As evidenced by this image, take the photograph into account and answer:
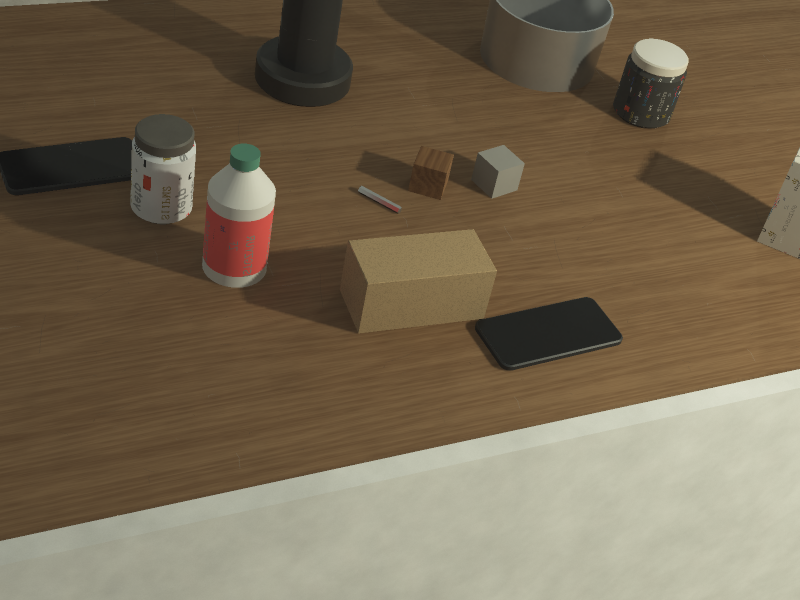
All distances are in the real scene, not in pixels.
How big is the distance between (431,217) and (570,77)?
37.3 cm

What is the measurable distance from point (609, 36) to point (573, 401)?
2.540 feet

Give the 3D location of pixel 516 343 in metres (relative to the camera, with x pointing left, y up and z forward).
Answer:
(-0.123, -0.046, 1.343)

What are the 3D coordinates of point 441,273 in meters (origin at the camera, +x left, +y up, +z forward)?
(-0.043, 0.027, 1.311)

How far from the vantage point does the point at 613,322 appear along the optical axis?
1.406 meters

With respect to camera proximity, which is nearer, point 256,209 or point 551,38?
point 256,209

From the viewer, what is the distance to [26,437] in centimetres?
115.6

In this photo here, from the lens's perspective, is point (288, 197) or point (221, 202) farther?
point (288, 197)

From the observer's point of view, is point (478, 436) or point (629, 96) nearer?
point (478, 436)

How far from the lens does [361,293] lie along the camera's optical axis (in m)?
1.303

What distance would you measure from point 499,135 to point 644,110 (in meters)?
0.204

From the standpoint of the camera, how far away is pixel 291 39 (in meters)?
1.588

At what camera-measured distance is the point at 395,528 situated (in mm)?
1016

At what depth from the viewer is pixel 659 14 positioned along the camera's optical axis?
77.25 inches

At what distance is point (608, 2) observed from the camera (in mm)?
1760

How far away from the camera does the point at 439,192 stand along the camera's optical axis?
151.4cm

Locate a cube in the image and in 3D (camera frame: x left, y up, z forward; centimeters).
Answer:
(497, 171), at (-11.6, 15.3, 151.4)

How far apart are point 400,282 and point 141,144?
31.3 cm
